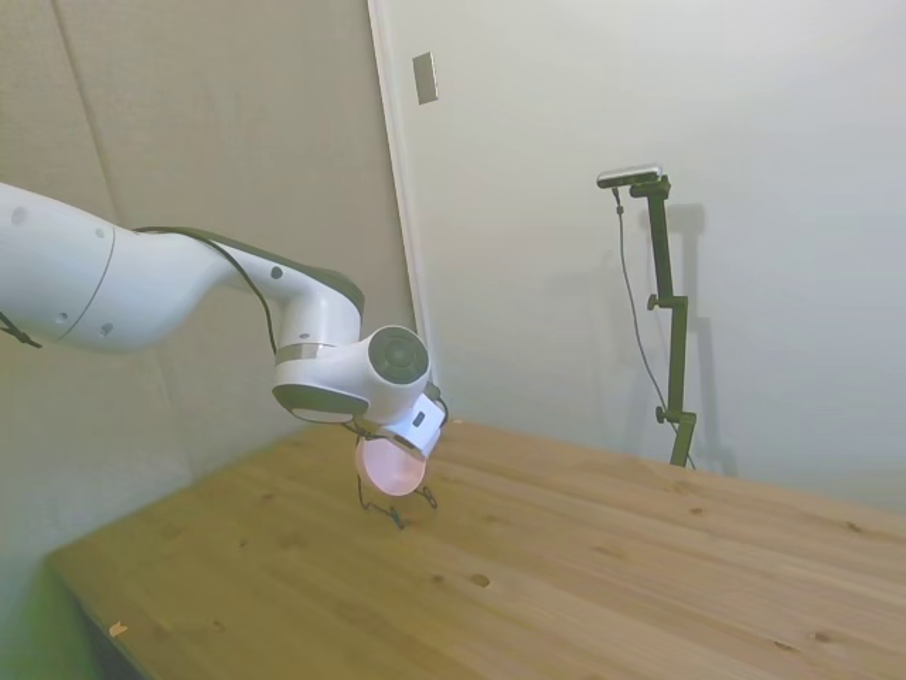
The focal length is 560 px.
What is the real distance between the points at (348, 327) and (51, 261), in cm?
30.4
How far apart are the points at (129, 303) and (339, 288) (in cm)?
24.7
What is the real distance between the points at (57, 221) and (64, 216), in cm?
1.0
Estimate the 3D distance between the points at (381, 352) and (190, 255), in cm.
20.8
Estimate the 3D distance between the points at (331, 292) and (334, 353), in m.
0.08
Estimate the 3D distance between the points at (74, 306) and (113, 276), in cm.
3.6
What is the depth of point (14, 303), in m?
0.41
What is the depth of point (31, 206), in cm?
41.3
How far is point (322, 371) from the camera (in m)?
0.61
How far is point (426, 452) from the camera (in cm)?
76.5
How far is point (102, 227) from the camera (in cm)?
45.1
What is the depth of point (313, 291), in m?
0.65
